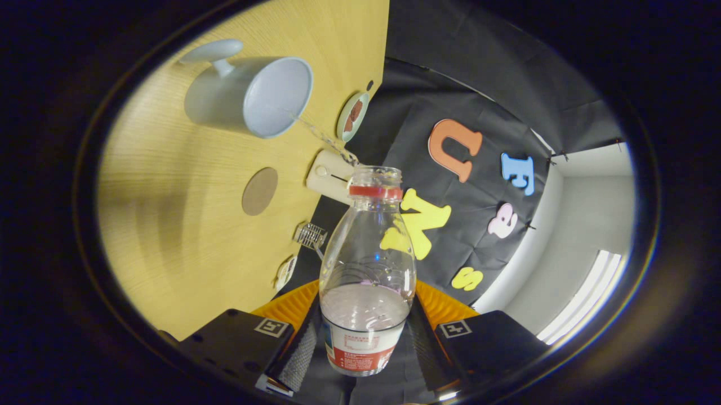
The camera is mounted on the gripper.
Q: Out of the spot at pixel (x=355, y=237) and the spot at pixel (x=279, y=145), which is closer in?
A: The spot at pixel (x=355, y=237)
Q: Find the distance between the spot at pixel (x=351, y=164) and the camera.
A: Around 45.5 centimeters
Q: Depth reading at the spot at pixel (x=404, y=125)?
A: Around 74.1 centimeters
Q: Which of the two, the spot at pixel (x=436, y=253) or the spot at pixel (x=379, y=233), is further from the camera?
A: The spot at pixel (x=436, y=253)
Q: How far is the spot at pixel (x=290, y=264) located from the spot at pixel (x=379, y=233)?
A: Around 60.9 centimeters
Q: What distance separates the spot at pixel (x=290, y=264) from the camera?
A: Around 59.7 centimeters
